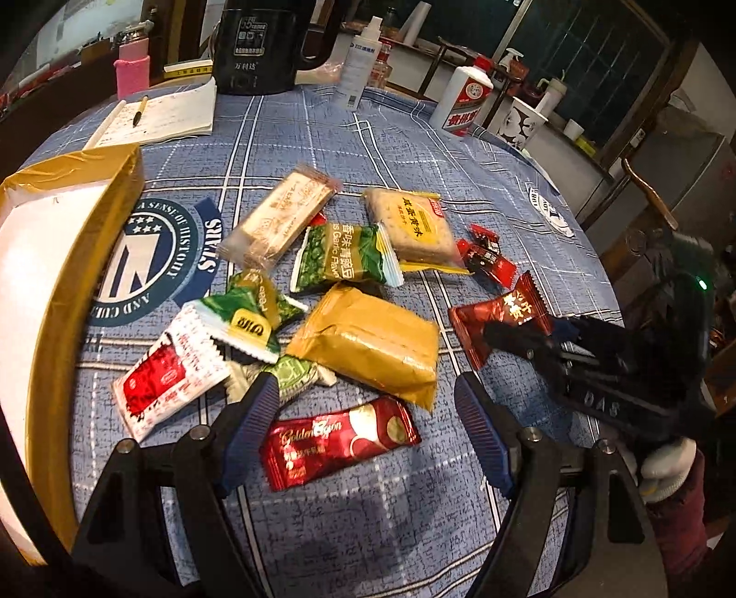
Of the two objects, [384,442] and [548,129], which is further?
[548,129]

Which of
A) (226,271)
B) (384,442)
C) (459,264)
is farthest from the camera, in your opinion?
(459,264)

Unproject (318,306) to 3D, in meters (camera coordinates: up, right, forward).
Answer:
(-0.002, -0.025, 0.152)

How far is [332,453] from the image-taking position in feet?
0.39

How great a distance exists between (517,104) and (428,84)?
0.94m

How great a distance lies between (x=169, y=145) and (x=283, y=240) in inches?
8.41

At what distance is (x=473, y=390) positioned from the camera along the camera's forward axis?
9.5cm

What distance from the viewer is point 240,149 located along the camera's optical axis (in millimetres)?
240

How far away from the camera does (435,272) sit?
223 mm

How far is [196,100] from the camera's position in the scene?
0.858ft

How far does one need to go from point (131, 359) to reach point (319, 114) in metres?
0.38

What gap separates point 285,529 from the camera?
0.323 feet

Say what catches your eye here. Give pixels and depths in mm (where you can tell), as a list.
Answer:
- gold tray [69,294]
- red golden-script packet [338,442]: 122 mm

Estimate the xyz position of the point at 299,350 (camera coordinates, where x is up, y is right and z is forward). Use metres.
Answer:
(-0.023, -0.031, 0.131)

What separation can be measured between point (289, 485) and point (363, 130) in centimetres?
39.5

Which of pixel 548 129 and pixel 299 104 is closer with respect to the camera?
pixel 299 104

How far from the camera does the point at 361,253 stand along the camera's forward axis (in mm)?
177

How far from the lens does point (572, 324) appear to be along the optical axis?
0.17 meters
